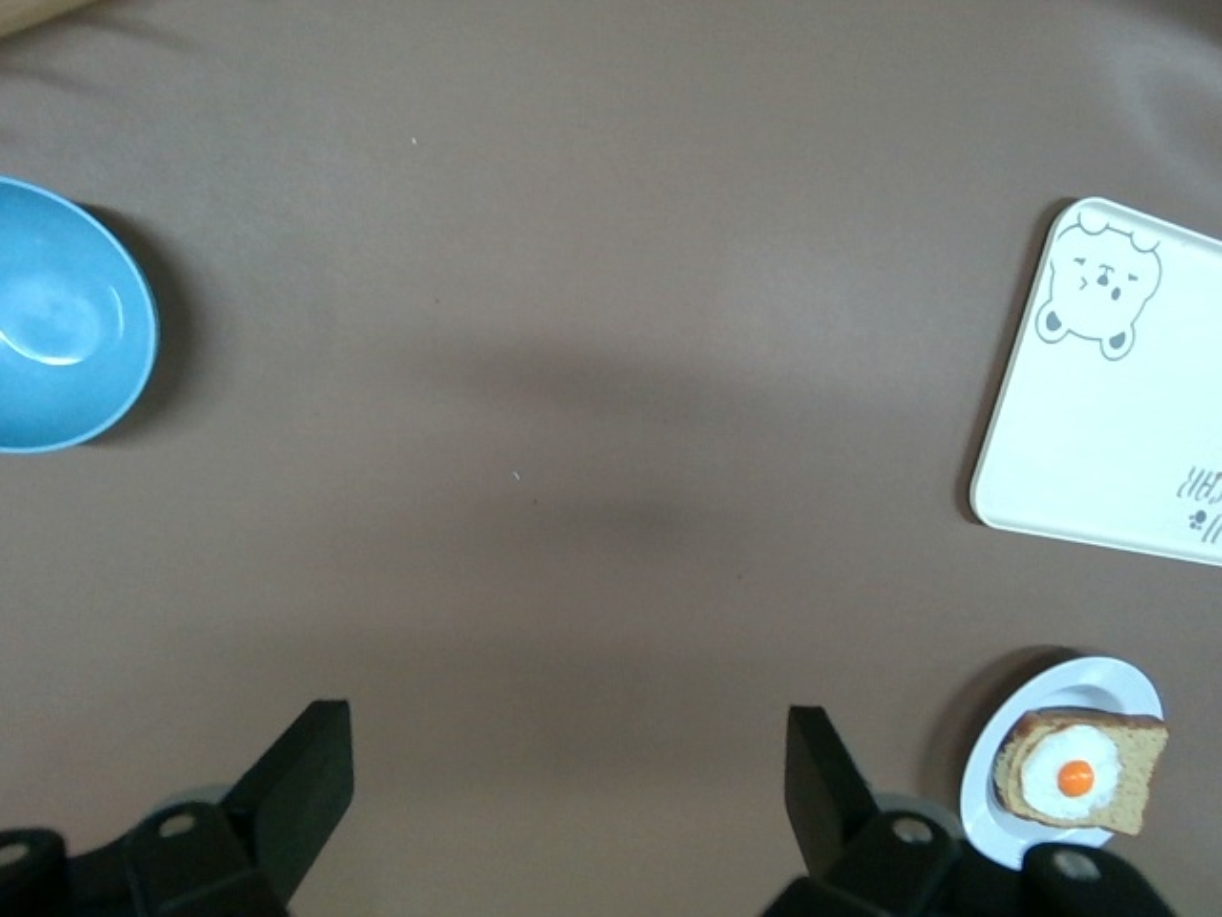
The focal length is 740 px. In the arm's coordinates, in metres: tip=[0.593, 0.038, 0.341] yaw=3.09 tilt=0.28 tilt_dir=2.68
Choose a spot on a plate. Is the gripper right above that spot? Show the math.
Plate: at (79, 316)
Where the gripper would land: (467, 463)
Error right in the image ≈ -0.206 m
Error up in the image ≈ 0.099 m
Image right, in the arm's axes = (cos(yaw), sin(yaw)) = (cos(3.09), sin(3.09)) = (-0.999, 0.052)
Image up, in the arm's axes = (-sin(yaw), cos(yaw)) = (-0.052, -0.999)
Move = error right * image right + error up * image up = -0.206 * (-0.999, 0.052) + 0.099 * (-0.052, -0.999) = (0.201, -0.110) m
Target = tip + move = (0.593, 0.038) + (0.201, -0.110) = (0.794, -0.072) m
Distance to move = sqrt(0.201^2 + (-0.110)^2) = 0.229 m
Lined up (within 0.02 m)? 0.229 >= 0.02, so no
